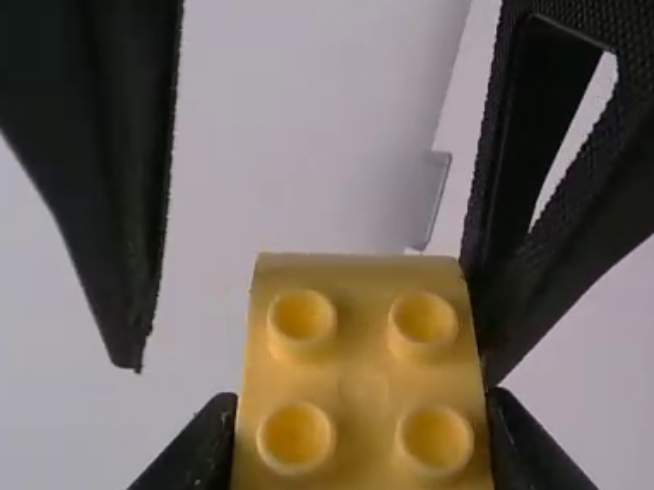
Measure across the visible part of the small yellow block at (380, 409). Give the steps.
Physical size ~ 3.2 cm
Edge pixels: (238, 409), (485, 409)
Size in pixels = 485 - 238 = 247 px
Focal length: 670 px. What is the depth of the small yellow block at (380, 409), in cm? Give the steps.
Distance = focal length * physical size / size in pixels = 670 * 3.2 / 247 = 8.7 cm
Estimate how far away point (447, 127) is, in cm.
44.3
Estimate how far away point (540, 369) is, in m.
0.30
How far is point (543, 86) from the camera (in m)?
0.11
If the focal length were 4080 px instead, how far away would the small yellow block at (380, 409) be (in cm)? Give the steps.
Distance = focal length * physical size / size in pixels = 4080 * 3.2 / 247 = 52.9 cm
